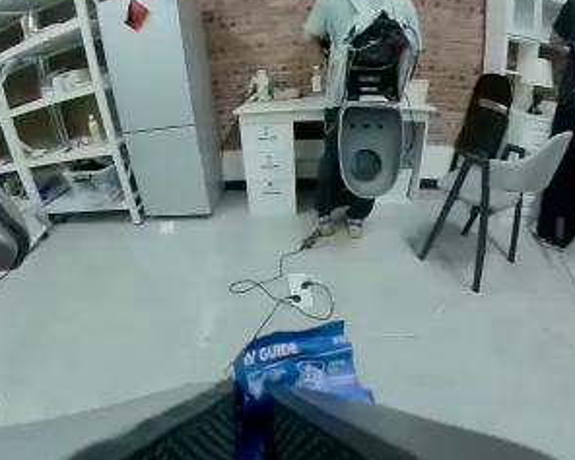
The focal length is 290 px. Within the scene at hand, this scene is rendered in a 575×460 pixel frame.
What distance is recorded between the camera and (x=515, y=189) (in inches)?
42.56

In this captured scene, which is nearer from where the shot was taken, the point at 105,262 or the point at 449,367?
the point at 449,367

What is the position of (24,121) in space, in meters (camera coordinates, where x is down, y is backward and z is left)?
(-1.124, -2.146, 2.564)

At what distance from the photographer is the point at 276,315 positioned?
1.265 m

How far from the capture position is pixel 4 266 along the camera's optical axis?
0.120 meters

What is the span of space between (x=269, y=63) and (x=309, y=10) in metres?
0.480

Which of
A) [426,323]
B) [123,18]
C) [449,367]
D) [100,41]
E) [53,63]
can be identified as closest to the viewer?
[449,367]

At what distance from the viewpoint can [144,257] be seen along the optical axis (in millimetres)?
1675

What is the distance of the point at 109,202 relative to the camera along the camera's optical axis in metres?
1.931

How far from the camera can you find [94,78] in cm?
149.0

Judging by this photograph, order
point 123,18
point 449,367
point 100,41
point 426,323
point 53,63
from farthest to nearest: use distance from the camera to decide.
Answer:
point 53,63
point 100,41
point 123,18
point 426,323
point 449,367

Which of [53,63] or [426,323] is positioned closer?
[426,323]

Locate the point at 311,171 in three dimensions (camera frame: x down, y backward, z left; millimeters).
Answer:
(-476, -2383, -201)

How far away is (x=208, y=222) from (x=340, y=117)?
115.8cm

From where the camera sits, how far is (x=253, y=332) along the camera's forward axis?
1179mm

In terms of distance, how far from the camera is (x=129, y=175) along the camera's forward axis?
1.899m

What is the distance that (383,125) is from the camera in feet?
4.566

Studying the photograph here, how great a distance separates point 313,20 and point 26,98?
8.854 feet

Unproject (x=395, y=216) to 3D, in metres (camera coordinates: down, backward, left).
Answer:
(-0.096, -2.009, -0.749)

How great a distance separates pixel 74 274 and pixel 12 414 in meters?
0.945

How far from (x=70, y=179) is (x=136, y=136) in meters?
0.622

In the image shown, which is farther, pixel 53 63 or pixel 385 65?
pixel 53 63

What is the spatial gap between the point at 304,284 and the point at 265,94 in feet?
4.620
